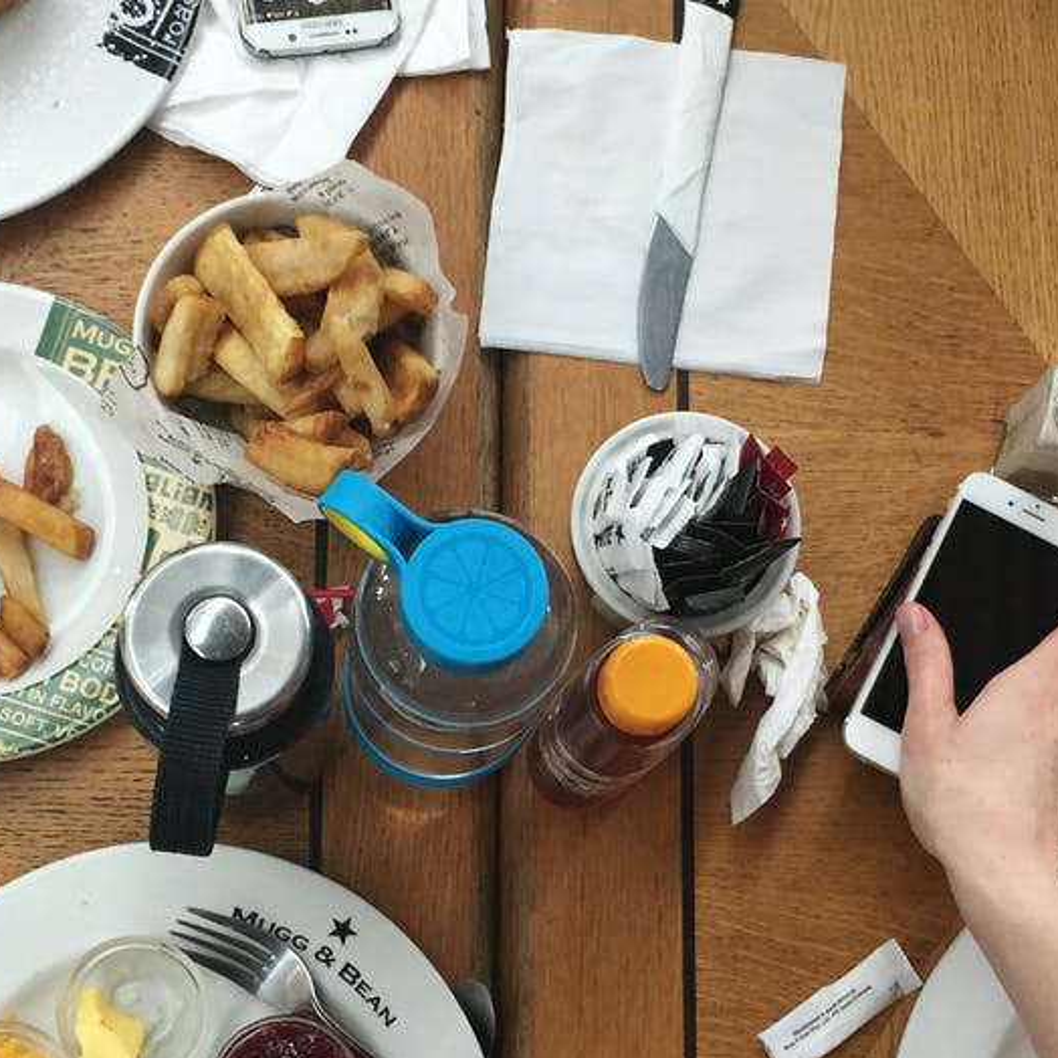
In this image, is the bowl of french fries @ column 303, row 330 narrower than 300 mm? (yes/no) yes
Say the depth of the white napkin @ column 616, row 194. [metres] 0.734 m
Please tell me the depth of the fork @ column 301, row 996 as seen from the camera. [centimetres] 66.4 cm
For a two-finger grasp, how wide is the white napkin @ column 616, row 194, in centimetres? 15.4 cm
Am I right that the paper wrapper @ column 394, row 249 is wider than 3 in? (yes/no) yes
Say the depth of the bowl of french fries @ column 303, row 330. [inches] 25.7 in
